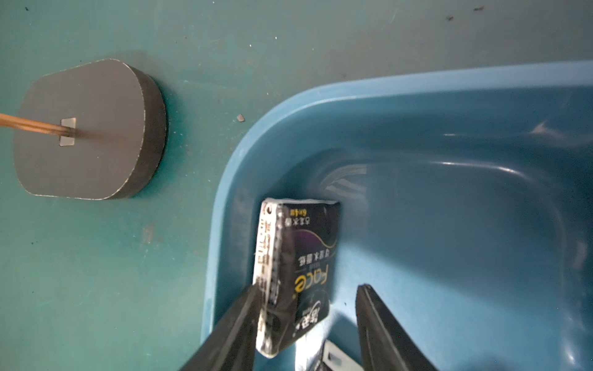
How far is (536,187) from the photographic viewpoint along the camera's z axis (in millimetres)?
98

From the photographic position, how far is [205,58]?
0.18m

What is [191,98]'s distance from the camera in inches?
7.22

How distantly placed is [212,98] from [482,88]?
0.18 m

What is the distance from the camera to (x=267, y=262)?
90mm

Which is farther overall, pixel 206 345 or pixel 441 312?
pixel 441 312

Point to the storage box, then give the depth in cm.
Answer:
(400, 81), 6.8 cm

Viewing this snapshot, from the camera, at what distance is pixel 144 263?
191 mm

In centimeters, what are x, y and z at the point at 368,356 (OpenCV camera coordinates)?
(2.8, 6.4, 8.3)

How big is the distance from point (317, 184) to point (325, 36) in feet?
0.32

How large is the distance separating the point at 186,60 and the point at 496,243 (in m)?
0.26

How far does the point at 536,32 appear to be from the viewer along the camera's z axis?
0.11m

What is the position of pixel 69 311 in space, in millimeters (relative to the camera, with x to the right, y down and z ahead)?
(-247, 128, 223)

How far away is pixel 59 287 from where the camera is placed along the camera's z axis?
0.23 meters

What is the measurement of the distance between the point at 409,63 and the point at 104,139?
0.26 meters

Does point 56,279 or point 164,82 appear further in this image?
point 56,279

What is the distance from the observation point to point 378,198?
124 millimetres

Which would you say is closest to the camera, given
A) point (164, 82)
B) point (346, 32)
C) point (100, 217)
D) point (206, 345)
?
point (206, 345)

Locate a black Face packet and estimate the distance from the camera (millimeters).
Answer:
[311,250], 104 millimeters
